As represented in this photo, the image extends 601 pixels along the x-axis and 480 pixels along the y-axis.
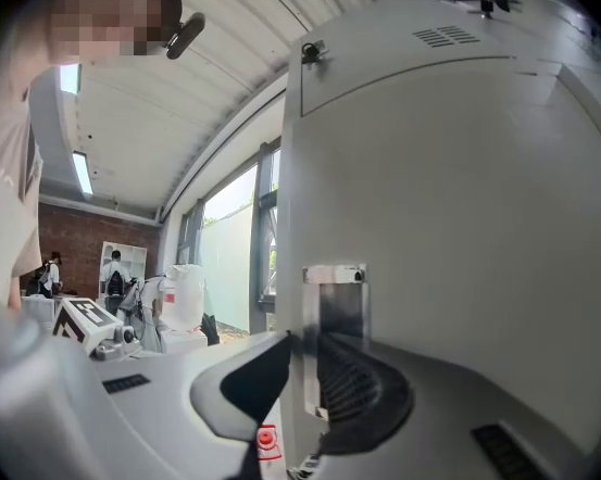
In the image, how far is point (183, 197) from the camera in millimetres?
2431

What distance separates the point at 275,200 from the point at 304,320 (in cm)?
129.0

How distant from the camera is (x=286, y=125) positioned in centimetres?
19.0

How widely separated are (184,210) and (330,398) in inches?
147.48

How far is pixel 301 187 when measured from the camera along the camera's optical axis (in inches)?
5.72

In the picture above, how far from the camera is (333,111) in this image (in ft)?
0.489

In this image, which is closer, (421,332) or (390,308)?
(421,332)

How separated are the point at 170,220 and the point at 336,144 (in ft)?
12.514

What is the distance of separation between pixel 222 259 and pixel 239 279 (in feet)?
1.466

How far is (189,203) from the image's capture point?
2670 millimetres

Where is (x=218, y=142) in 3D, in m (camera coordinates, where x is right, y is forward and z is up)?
(-0.910, 1.603, 1.095)

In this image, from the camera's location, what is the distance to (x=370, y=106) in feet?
0.389

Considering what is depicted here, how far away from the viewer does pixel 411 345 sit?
80mm

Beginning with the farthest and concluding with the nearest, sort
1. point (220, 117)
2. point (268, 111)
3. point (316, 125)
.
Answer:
point (220, 117) > point (268, 111) > point (316, 125)

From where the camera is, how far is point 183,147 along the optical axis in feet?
5.841

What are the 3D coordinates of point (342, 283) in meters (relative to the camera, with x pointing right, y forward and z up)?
(0.029, 0.106, -0.030)

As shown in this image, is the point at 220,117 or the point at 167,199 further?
the point at 167,199

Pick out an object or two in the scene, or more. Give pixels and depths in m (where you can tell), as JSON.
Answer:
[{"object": "little metal plate", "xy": [334, 297], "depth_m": 0.107}, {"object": "locker door", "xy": [466, 255]}, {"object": "lock", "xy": [309, 49]}]
